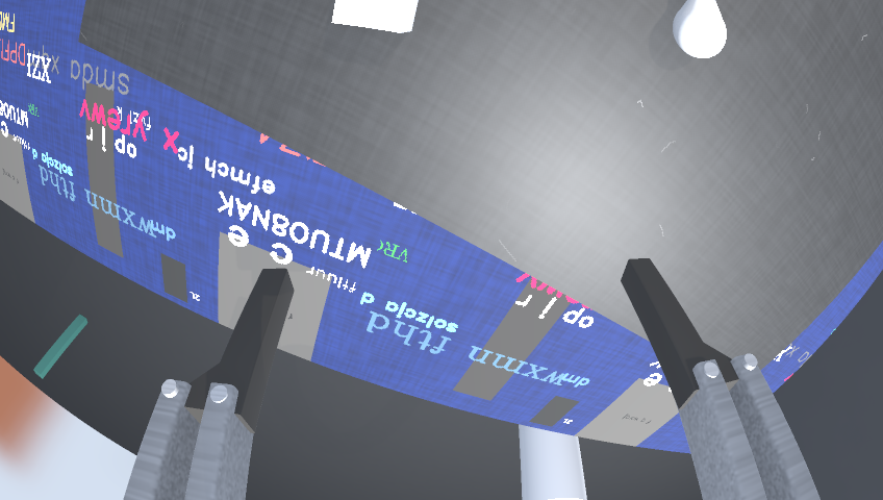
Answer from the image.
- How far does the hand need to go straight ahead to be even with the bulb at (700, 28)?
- Around 8.1 cm forward.
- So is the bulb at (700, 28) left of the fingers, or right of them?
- Should be right.
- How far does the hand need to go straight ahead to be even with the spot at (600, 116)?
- It's 10.6 cm.
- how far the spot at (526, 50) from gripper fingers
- Looks like 13.0 cm.
